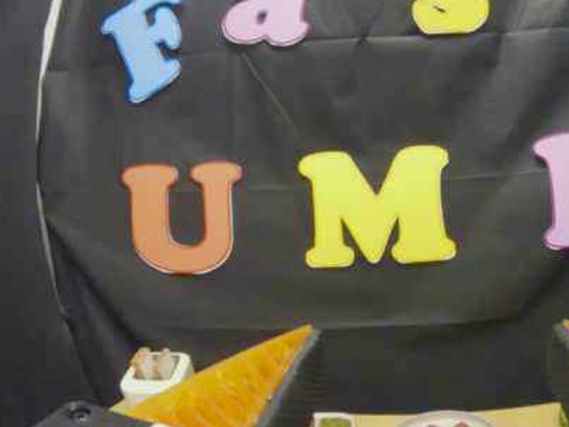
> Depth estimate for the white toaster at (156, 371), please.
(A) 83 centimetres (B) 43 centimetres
A
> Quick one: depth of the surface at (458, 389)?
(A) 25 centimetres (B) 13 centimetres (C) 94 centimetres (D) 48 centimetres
C
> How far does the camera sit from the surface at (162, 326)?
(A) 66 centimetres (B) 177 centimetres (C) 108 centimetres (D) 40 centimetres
C
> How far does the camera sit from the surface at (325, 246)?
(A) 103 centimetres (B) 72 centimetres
A
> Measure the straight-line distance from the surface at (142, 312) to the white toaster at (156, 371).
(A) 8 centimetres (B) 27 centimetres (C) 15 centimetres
B
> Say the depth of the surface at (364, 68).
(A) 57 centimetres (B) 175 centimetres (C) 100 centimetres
C
